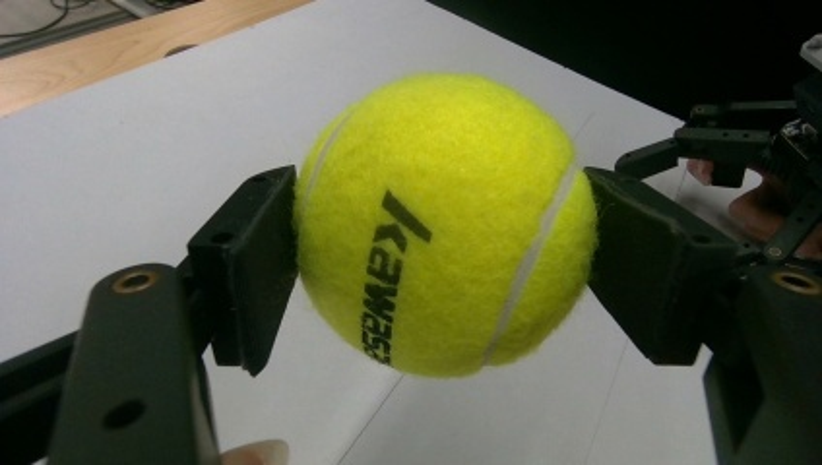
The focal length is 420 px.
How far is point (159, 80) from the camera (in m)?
0.320
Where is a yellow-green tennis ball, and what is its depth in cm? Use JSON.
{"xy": [446, 212], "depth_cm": 7.6}
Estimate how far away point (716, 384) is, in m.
0.072
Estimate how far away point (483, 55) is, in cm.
42.8
